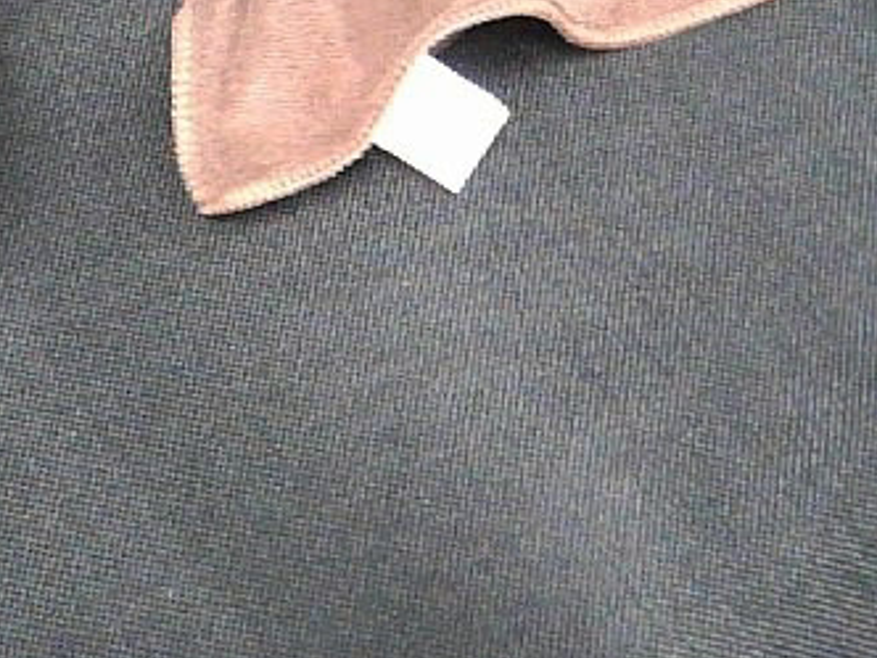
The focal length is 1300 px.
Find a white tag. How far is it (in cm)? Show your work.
Position in the image: (442, 120)
Endpoints: (395, 95), (485, 151)
Size in pixels = sqrt((485 - 395)^2 + (151 - 95)^2) = 106 px
Physical size: about 2.9 cm
Depth = focal length * physical size / size in pixels = 1300 * 2.9 / 106 = 35.6 cm
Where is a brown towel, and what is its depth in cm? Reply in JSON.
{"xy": [302, 22], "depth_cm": 36.0}
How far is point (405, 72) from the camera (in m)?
0.337
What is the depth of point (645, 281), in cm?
34.5
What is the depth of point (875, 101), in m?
0.357
